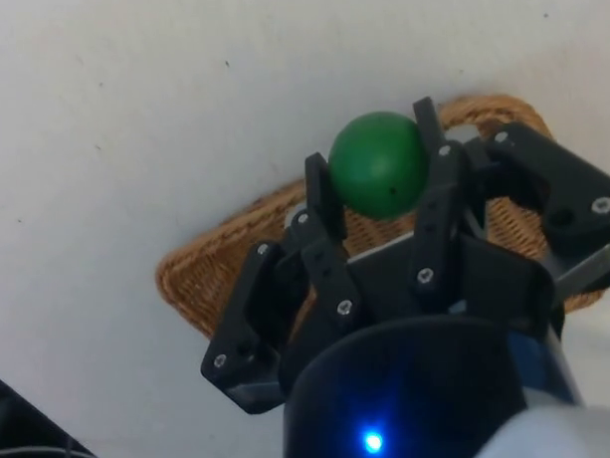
distance camera the spot at pixel (192, 176)
(Unit: cm) 47.4 centimetres
Along the viewing direction, how far away is the spot at pixel (196, 26), in cm? 40.3 centimetres
I want to know how far the spot at pixel (380, 54) is from the camera. (Unit: cm) 40.1 centimetres
How much distance lies between the spot at pixel (365, 70) and the spot at pixel (380, 54), point to point, in cm? 1.4 centimetres
How much distance lies between the spot at pixel (11, 356) and the spot at pixel (196, 26), point to point, in cm? 41.9 centimetres
Give the 3D distance separating the spot at pixel (90, 88) and the spot at pixel (192, 176). (Unit: cm) 9.6 centimetres
ok so the spot at pixel (11, 356) and the spot at pixel (90, 88), which one is further away from the camera in this shot The spot at pixel (11, 356)
what depth is the spot at pixel (365, 70) at
(Unit: cm) 40.8 centimetres
